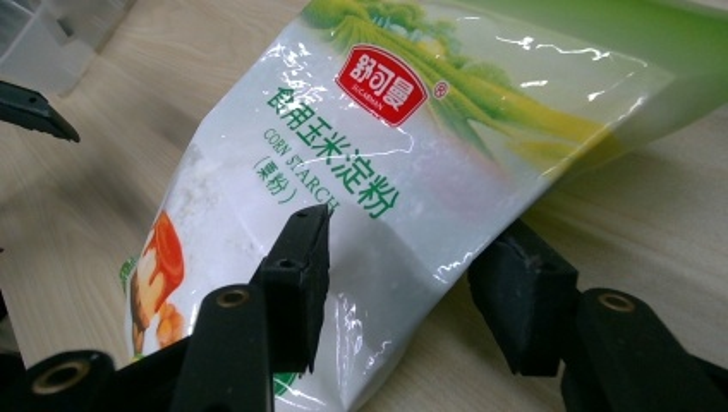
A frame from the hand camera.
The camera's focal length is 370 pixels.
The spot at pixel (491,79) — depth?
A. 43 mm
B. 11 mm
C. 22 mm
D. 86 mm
D
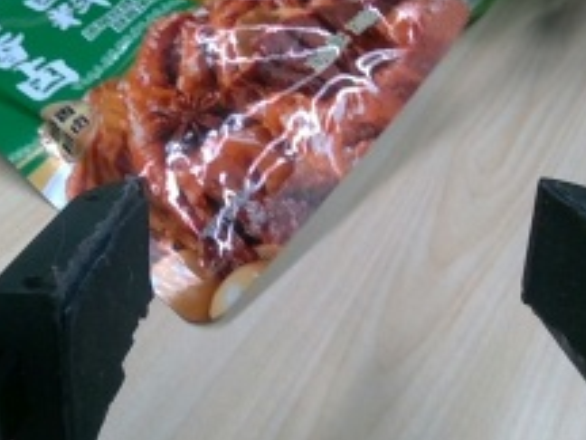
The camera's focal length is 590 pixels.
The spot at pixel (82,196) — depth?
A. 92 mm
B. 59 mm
A
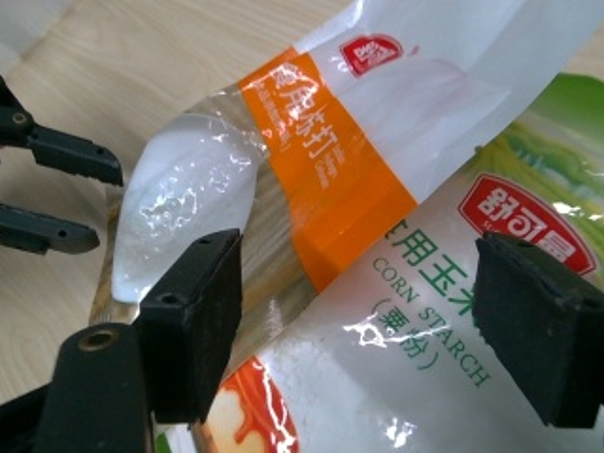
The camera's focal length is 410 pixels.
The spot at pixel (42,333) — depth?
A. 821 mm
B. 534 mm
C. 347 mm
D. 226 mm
D
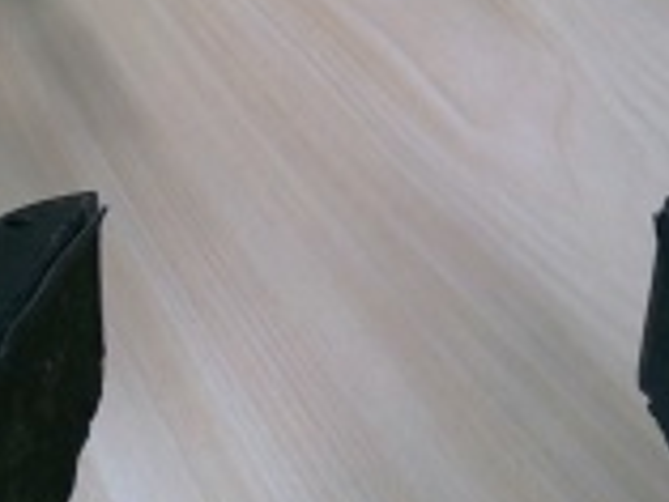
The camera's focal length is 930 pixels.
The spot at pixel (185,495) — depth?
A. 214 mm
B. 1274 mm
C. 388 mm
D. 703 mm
A
